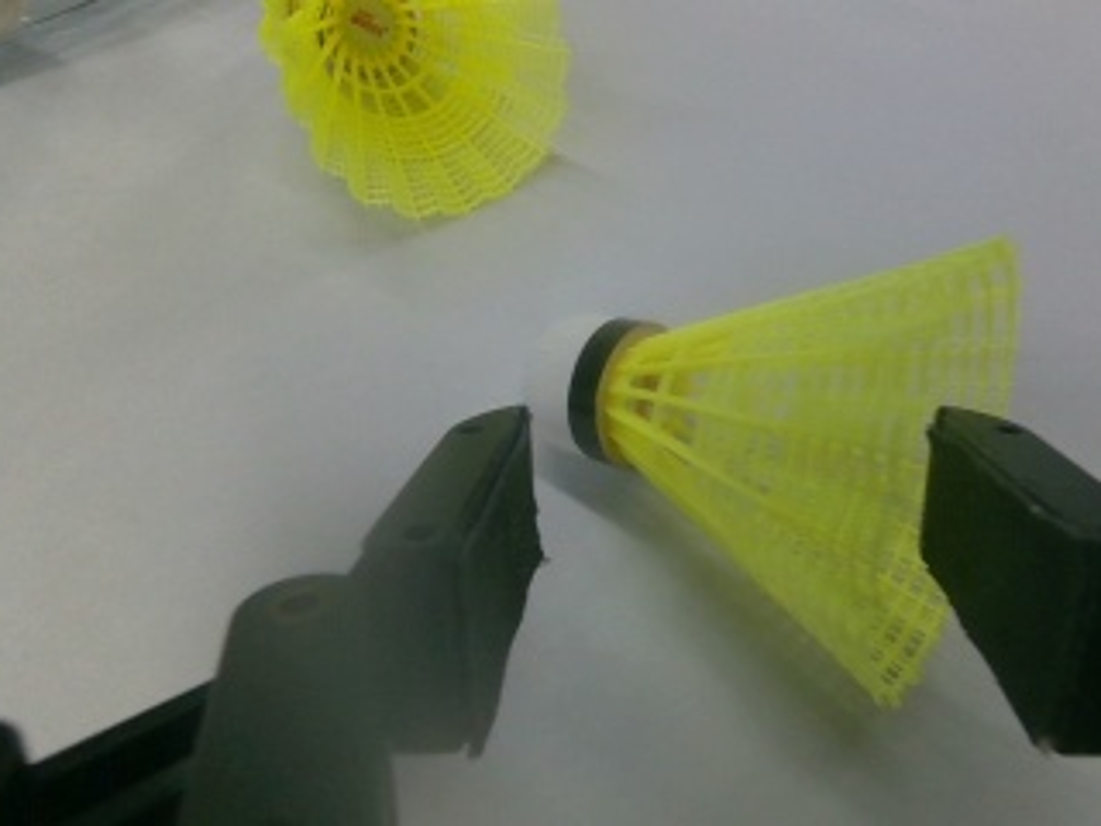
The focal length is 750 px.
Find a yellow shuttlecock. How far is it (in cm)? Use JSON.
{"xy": [424, 77], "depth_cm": 20.4}
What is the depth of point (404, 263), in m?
0.180
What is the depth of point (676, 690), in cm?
11.9
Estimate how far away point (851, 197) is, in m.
0.187
